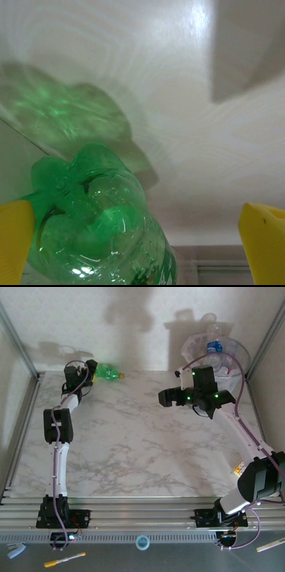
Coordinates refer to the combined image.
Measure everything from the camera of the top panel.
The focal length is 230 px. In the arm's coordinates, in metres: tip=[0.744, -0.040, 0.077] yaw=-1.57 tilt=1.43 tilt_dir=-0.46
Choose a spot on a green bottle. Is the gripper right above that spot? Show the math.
Green bottle: at (99, 231)
Going straight down, the gripper lands at: (102, 216)
Gap right in the picture ≈ 0.002 m
Gap up in the picture ≈ -0.006 m
Picture right, in the arm's axes = (cos(yaw), sin(yaw)) = (cos(-1.57), sin(-1.57)) = (0.001, -1.000)
Picture up, in the arm's axes = (-sin(yaw), cos(yaw)) = (1.000, 0.001)
Move = gap right · picture right + gap up · picture up = 0.002 · (0.001, -1.000) + (-0.006) · (1.000, 0.001) = (-0.006, -0.002) m
Target = tip + move = (0.744, -0.040) + (-0.006, -0.002) = (0.738, -0.042) m
Length of the move = √((-0.006)² + (-0.002)²) = 0.006 m
Lined up (within 0.02 m)? 0.006 < 0.02, so yes
